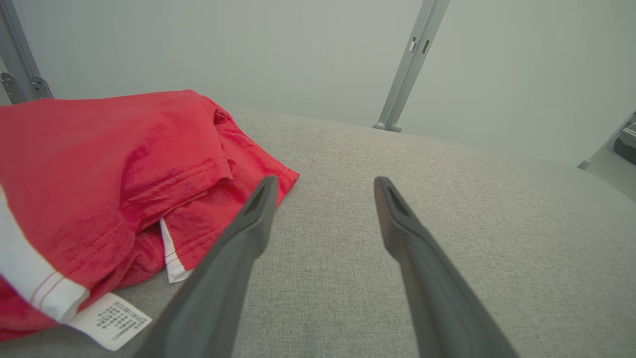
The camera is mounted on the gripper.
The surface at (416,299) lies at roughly 0.067 m from the camera.
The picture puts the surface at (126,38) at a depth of 0.540 m.
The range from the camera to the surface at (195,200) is 0.160 m.
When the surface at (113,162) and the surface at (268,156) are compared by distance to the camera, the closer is the surface at (113,162).
